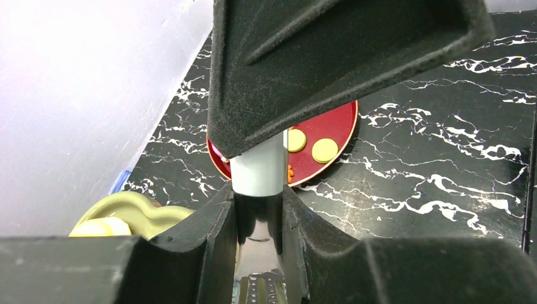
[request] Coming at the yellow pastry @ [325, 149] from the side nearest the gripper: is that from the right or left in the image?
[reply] left
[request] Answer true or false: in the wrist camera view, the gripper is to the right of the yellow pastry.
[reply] false
